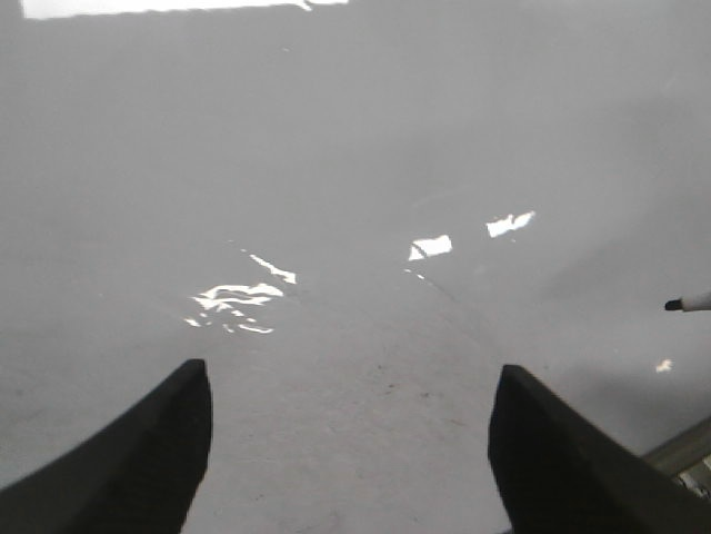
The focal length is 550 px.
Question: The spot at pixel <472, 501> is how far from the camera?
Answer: Depth: 27.7 cm.

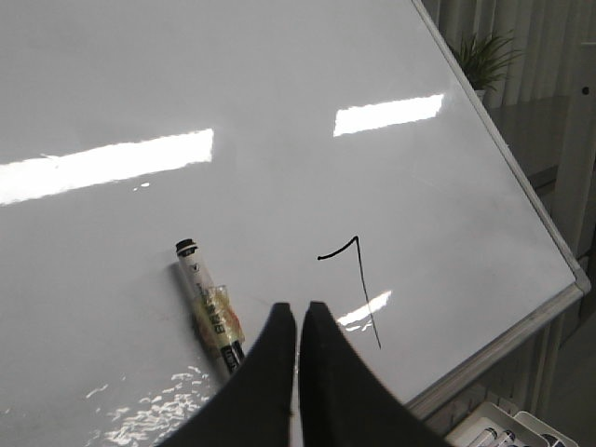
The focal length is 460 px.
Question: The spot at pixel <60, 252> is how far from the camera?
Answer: Depth: 31.0 cm.

